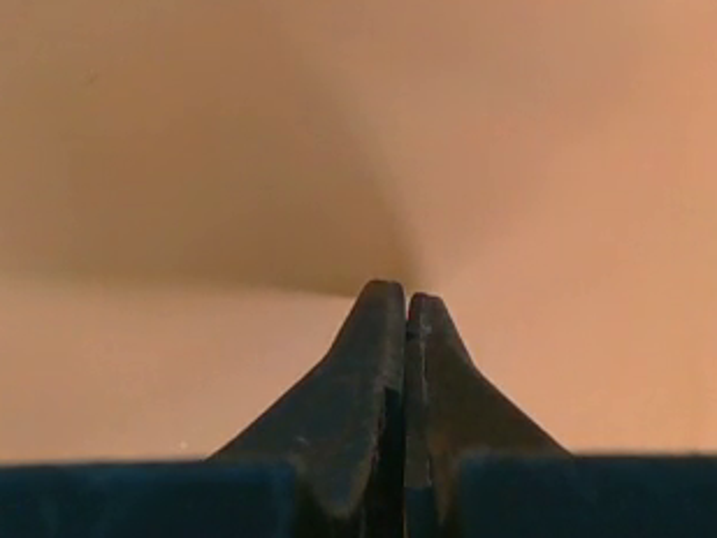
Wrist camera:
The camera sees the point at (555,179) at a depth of 159 millimetres.
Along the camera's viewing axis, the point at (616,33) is 150 millimetres out.
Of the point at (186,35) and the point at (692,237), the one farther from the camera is the point at (692,237).
